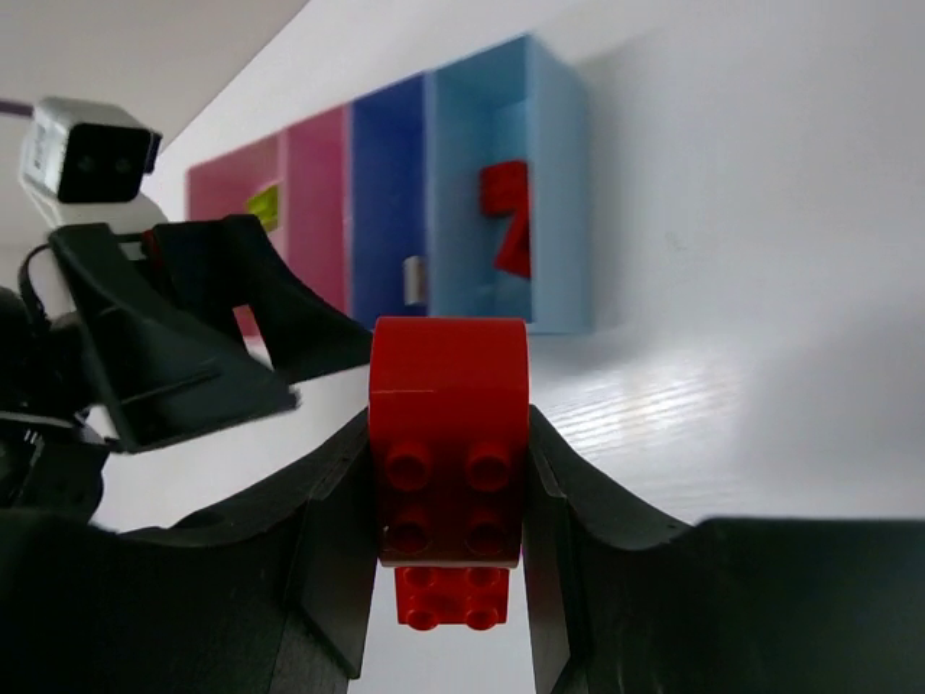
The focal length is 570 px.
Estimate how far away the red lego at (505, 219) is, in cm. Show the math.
Real span ≈ 7.5 cm
Opposite edges: (504, 162), (506, 272)
Span in pixels = sqrt((506 - 504)^2 + (272 - 162)^2) = 110 px
Distance = focal length * real span / span in pixels = 570 * 7.5 / 110 = 38.9 cm
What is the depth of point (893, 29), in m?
0.27
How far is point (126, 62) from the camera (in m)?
0.56
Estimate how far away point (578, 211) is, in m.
0.35
